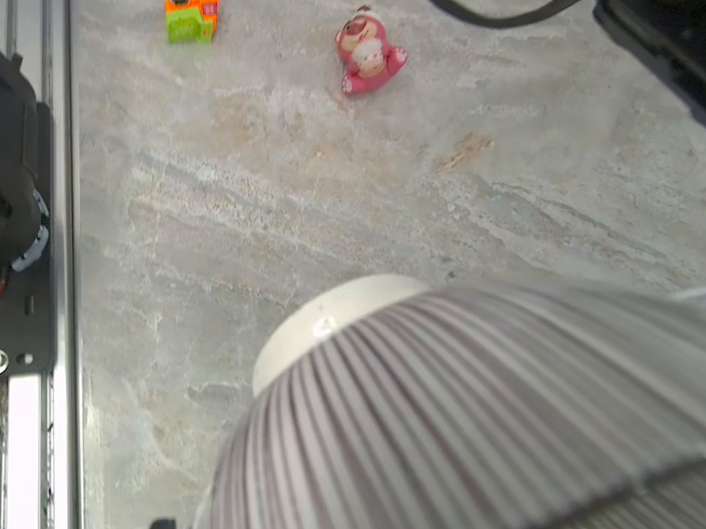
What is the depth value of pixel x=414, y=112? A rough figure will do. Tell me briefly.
Its depth is about 17 inches.

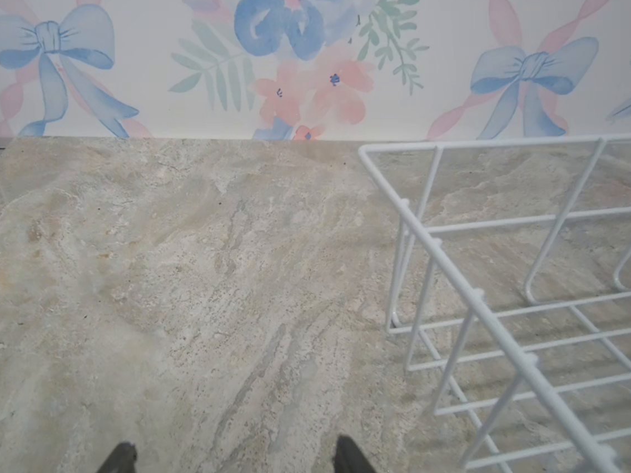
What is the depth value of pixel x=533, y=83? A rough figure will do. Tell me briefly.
Its depth is about 21 inches.

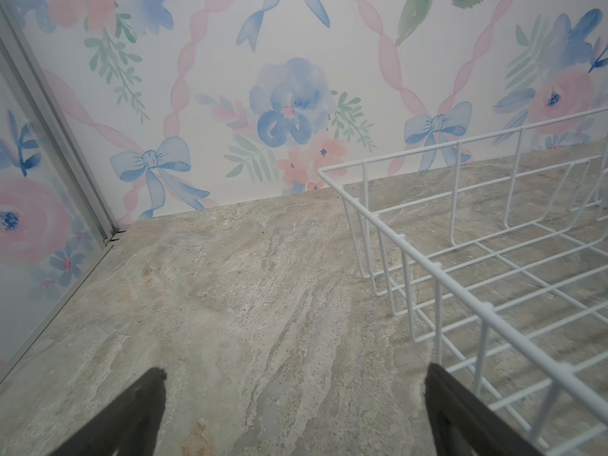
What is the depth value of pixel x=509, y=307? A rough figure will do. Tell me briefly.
Its depth is about 9 inches.

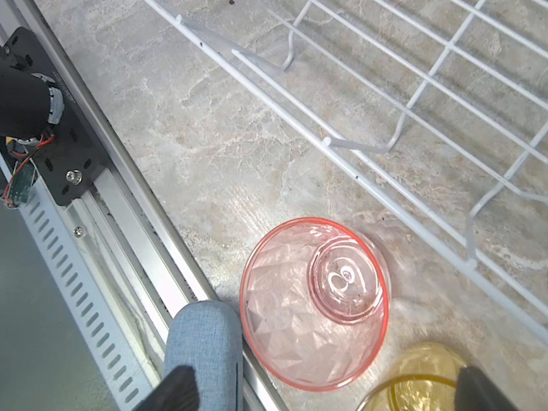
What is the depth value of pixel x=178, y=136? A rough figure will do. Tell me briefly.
Its depth is about 14 inches.

